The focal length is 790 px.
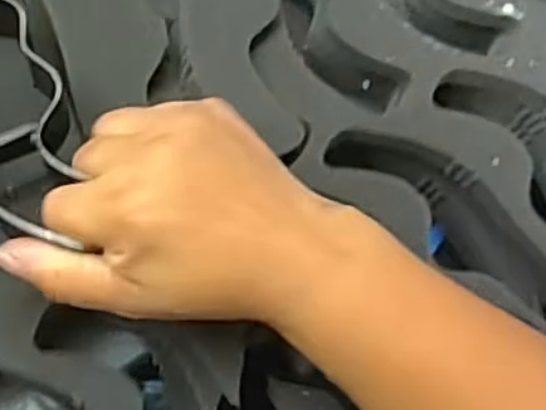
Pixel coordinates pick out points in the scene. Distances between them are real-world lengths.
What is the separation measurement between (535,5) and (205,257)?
0.824 feet

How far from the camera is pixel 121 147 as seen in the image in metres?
0.31

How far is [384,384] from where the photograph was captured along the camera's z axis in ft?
1.04

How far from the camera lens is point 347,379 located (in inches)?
12.69

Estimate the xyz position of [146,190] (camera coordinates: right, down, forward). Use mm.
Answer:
(-47, -5, 293)

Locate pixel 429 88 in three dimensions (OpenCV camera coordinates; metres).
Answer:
(0.080, -0.061, 0.417)

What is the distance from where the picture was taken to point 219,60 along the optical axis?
0.38 metres

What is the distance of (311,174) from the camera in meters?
0.39

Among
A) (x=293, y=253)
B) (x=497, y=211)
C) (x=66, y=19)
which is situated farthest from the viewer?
(x=497, y=211)

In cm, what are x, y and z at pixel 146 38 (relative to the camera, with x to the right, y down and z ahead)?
(-6.1, -8.1, 37.5)

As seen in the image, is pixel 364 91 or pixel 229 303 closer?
pixel 229 303

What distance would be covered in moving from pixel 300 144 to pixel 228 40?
2.46 inches

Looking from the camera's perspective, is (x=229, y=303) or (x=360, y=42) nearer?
(x=229, y=303)

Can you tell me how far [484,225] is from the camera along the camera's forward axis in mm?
423

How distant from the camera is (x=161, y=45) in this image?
37.5 cm

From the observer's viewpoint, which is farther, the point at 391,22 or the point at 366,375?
the point at 391,22

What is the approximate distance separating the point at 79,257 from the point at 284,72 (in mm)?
153

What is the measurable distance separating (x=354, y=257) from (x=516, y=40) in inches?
7.37

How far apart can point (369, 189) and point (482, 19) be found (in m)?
0.12

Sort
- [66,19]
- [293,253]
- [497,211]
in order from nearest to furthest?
1. [293,253]
2. [66,19]
3. [497,211]

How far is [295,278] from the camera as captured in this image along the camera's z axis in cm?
30.6

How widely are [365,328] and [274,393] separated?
94mm

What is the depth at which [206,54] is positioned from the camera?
0.38 meters
